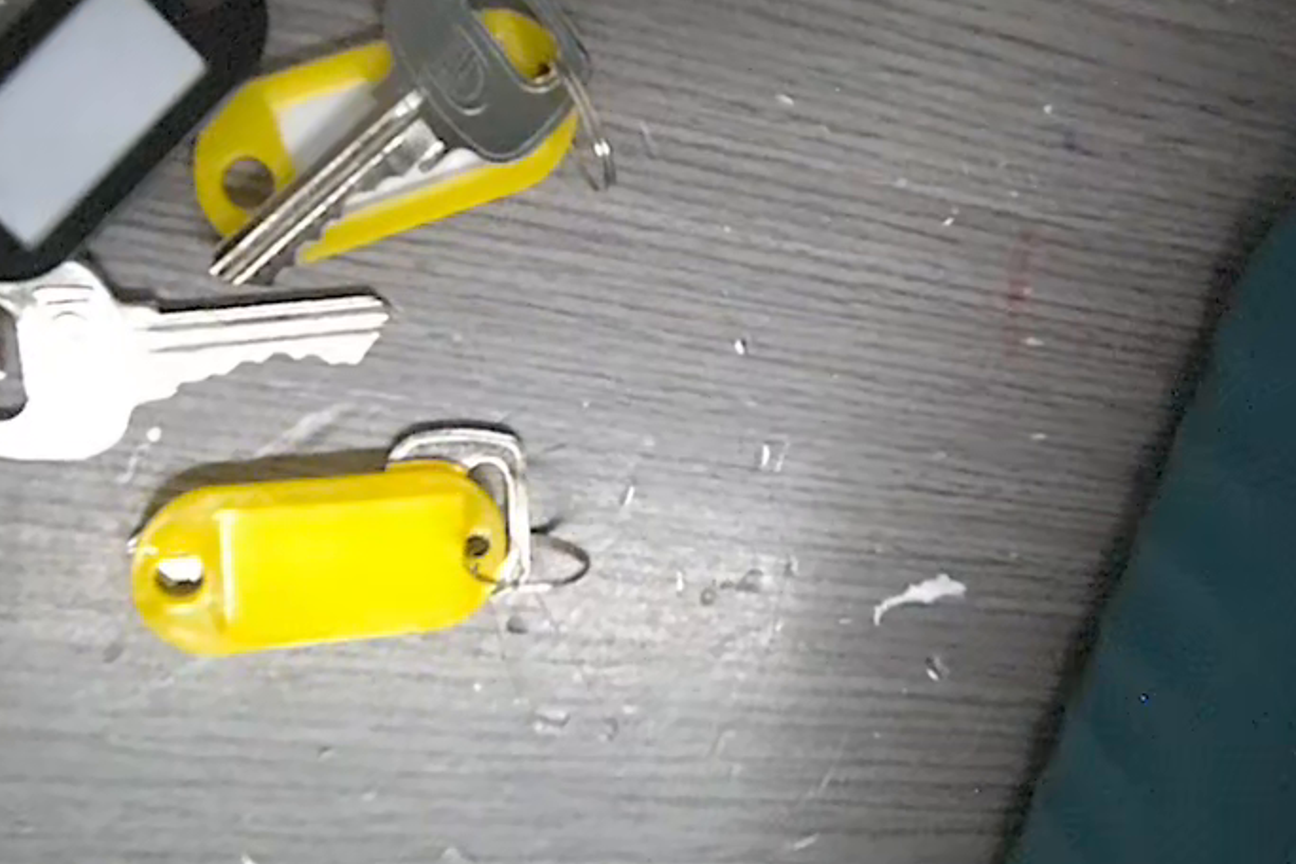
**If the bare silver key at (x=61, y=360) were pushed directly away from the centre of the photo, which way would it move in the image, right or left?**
left

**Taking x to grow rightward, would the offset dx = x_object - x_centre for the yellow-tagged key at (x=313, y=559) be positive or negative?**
negative

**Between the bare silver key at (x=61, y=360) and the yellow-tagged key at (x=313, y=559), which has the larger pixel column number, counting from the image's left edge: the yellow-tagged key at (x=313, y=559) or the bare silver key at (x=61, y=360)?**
the yellow-tagged key

